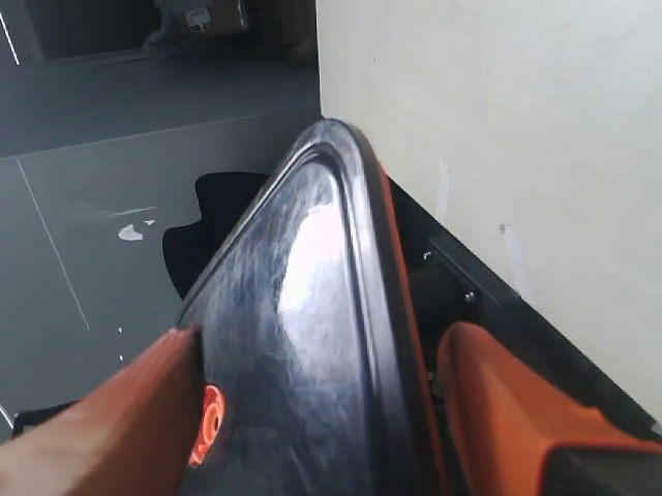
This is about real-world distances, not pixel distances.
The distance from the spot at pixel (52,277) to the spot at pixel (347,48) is 4.2 feet.
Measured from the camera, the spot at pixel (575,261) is 1.2 feet away.
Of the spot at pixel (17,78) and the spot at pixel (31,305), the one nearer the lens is the spot at pixel (31,305).
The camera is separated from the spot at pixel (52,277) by 5.1 feet.
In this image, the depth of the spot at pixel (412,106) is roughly 1.8 feet.
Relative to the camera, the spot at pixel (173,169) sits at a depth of 5.0 feet.
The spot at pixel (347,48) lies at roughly 2.3 feet from the camera.
